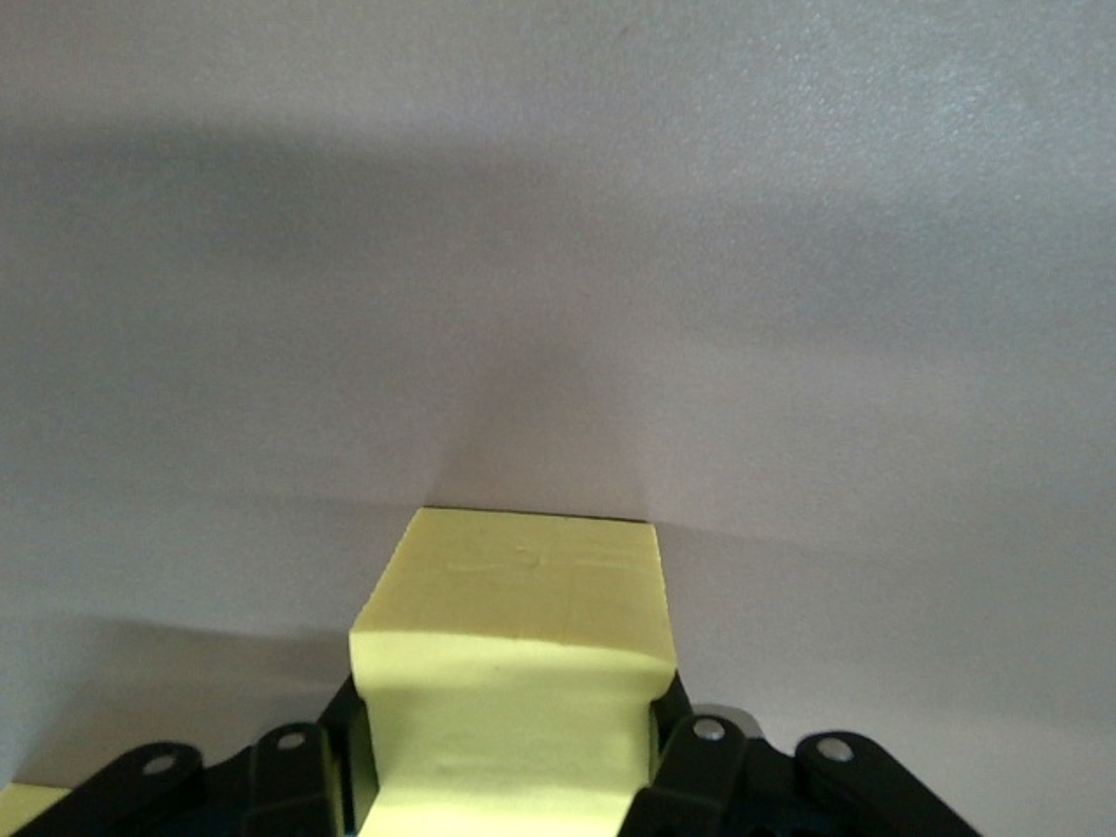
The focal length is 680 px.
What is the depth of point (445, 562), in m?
0.149
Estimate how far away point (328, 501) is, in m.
0.177
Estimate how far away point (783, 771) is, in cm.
10.9
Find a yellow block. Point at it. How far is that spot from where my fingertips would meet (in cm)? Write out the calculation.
Where the fingertips would meet: at (517, 667), depth ≈ 16.4 cm
Yellow block: at (513, 646), depth ≈ 12.5 cm
Forward = object depth - fingertip depth = 12.5 - 16.4 = -3.9 cm
Right of the fingertips ≈ 0.2 cm
Down from the fingertips ≈ -1.8 cm
Total distance = √(forward² + right² + down²) = √((-3.9)² + 0.2² + (-1.8)²) = 4.3 cm
